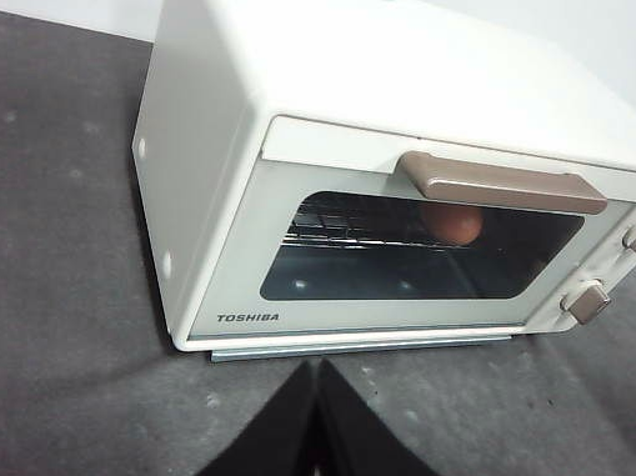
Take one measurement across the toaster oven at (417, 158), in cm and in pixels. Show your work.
Actual span ≈ 27.6 cm
Opposite edges: (369, 347), (455, 14)
Apparent span = √((455 - 369)² + (347 - 14)²) = 344 px
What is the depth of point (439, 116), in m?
0.29
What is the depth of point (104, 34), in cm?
67.2
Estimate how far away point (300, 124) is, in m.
0.25
